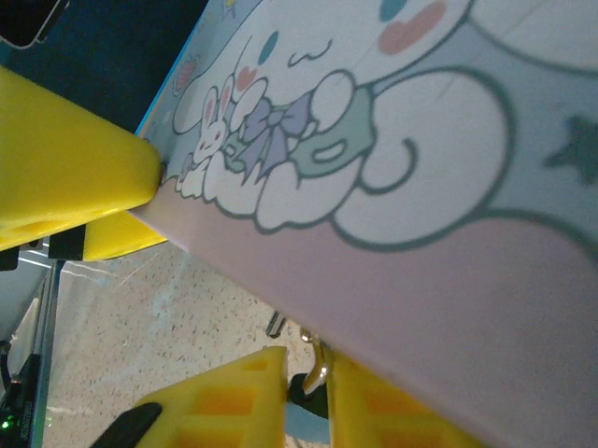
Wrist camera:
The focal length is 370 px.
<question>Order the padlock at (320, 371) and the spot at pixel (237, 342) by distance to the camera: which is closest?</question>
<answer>That's the padlock at (320, 371).</answer>
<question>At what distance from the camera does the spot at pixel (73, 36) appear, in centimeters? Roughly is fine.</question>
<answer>Its depth is about 51 centimeters.</answer>
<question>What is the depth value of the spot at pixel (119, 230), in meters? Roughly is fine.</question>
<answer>Depth: 0.15 meters.</answer>
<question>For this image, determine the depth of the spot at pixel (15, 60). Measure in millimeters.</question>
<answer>I'd estimate 487 millimeters.</answer>
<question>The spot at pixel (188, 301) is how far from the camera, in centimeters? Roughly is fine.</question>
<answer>Approximately 22 centimeters.</answer>
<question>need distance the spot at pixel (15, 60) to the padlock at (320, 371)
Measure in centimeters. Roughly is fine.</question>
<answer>They're about 62 centimeters apart.</answer>
